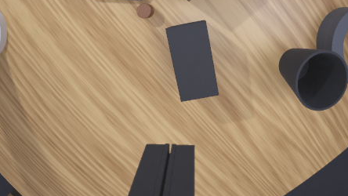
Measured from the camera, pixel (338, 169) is 1142 mm away.
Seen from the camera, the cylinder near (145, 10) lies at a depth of 300 mm.
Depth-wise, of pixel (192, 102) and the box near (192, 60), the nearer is the box near (192, 60).
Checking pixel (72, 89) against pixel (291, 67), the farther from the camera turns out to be pixel (72, 89).
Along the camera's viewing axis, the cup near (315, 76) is 298 mm out.
